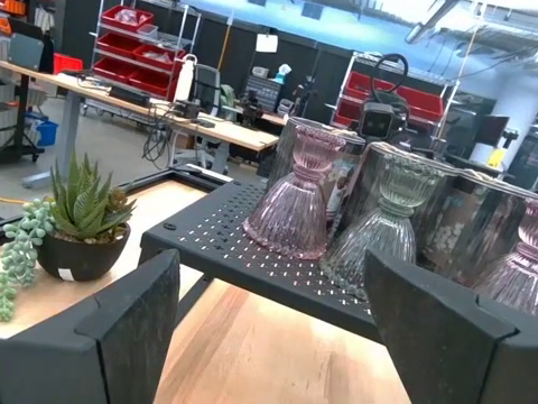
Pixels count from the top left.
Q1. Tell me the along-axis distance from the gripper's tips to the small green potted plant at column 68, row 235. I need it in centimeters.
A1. 23.5 cm

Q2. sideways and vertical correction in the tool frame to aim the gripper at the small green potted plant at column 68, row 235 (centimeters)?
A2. left: 18.6 cm; down: 9.7 cm

